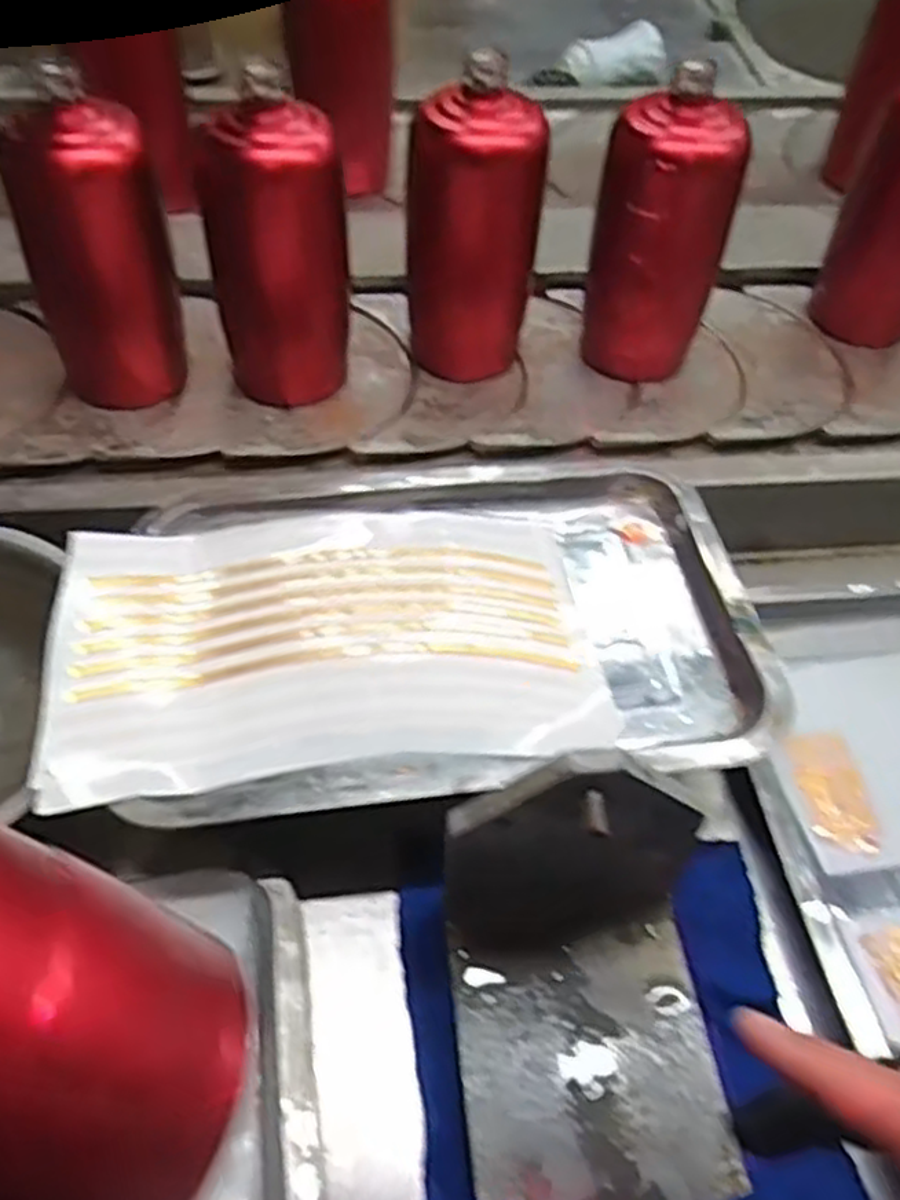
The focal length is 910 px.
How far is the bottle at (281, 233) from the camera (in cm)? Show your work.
Opposite edges: (254, 61), (299, 408)
Actual size ~ 20.8 cm
Apparent size = sqrt((299 - 254)**2 + (408 - 61)**2) = 350 px
Depth = focal length * actual size / apparent size = 910 * 20.8 / 350 = 54.1 cm
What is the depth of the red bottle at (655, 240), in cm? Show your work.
Opposite edges: (697, 60), (632, 382)
Actual size ~ 20.8 cm
Apparent size = sqrt((697 - 632)**2 + (382 - 60)**2) = 328 px
Depth = focal length * actual size / apparent size = 910 * 20.8 / 328 = 57.7 cm
